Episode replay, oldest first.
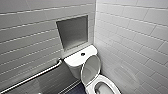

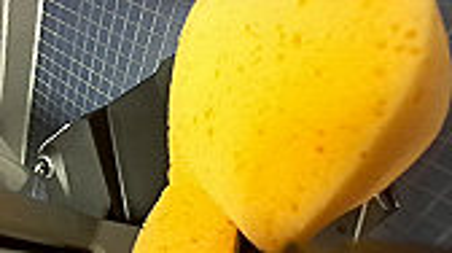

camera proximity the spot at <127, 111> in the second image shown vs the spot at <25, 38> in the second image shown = spot at <127, 111> in the second image shown
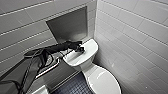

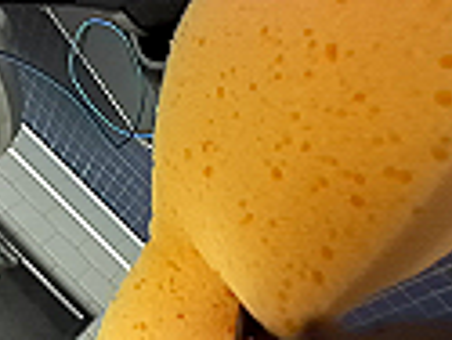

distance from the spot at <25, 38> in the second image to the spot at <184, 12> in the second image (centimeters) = 70.7
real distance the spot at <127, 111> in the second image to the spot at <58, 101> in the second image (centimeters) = 67.1
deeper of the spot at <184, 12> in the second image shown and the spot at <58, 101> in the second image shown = spot at <58, 101> in the second image shown
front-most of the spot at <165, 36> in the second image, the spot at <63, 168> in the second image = spot at <63, 168> in the second image
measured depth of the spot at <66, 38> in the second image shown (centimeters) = 85.7
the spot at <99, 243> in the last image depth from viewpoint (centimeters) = 101.3
